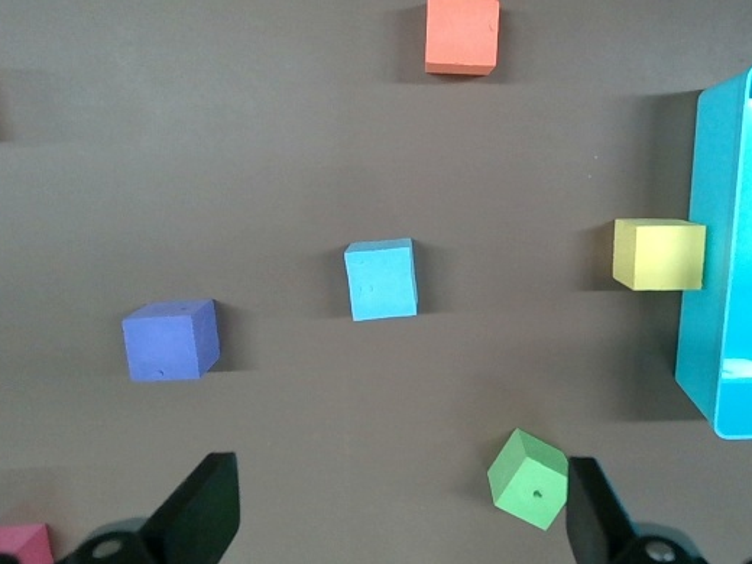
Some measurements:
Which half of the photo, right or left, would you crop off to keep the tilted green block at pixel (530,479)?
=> Left
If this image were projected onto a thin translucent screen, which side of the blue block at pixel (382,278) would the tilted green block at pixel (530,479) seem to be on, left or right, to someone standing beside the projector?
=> Right
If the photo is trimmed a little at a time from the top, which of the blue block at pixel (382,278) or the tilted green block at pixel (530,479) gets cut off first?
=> The blue block
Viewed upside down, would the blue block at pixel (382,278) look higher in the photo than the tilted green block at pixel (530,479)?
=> No
